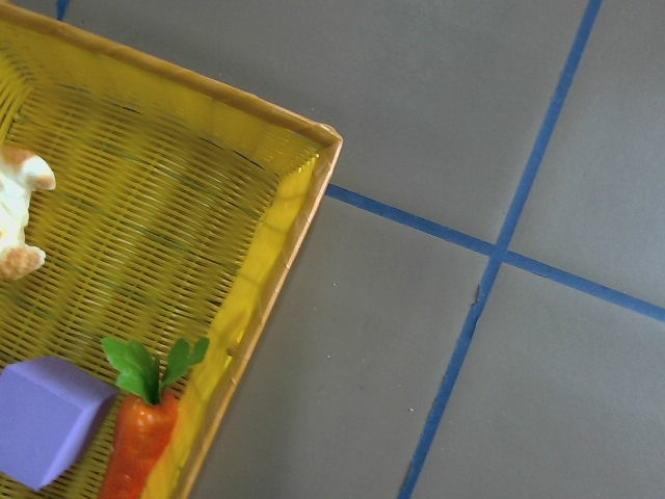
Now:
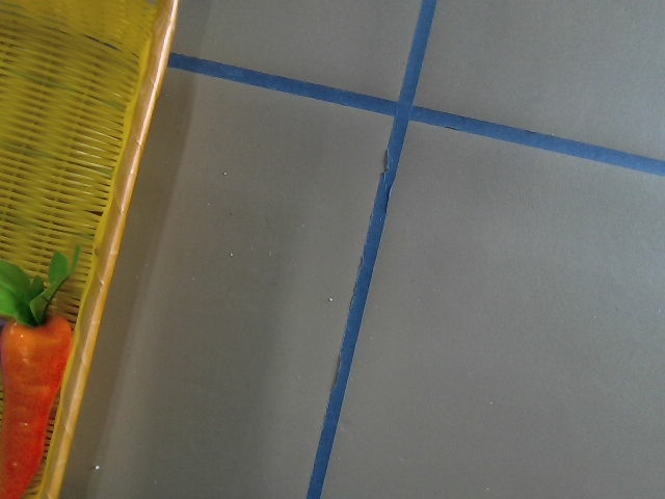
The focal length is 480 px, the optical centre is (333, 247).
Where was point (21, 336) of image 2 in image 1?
[141, 413]
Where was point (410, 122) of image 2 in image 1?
[503, 264]
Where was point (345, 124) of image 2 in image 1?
[446, 257]
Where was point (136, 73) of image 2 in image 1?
[274, 189]
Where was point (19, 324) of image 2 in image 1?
[142, 402]
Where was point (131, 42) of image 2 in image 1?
[277, 166]
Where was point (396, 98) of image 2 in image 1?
[493, 241]
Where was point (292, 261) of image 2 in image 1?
[382, 370]
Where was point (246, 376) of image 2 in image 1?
[325, 469]
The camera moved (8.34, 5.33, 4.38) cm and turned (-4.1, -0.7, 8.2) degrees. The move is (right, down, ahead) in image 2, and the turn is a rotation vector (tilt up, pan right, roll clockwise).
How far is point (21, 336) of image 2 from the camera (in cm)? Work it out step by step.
Same point in image 1: (141, 413)
Lens distortion: small
With the camera's turn undone = (141, 413) rotated by (4.1, 0.7, -8.2) degrees = (175, 399)
Disparity in x = 175 - 21 = 154 px
Pixels from centre = 175 - 333 = -158 px
Depth = (focal length * move right - pixels from centre * move ahead) / disparity = (480 * 8.34 - (-158) * 4.38) / 154 = (4003.2 - (-692.04)) / 154 = 4695.24 / 154 = 30.5 cm
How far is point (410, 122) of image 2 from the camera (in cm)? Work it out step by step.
Same point in image 1: (503, 264)
Lens distortion: small
With the camera's turn undone = (503, 264) rotated by (4.1, 0.7, -8.2) degrees = (508, 205)
Disparity in x = 508 - 410 = 98 px
Pixels from centre = 508 - 333 = 175 px
Depth = (focal length * move right - pixels from centre * move ahead) / disparity = (480 * 8.34 - 175 * 4.38) / 98 = (4003.2 - 766.5) / 98 = 3236.7 / 98 = 33.0 cm
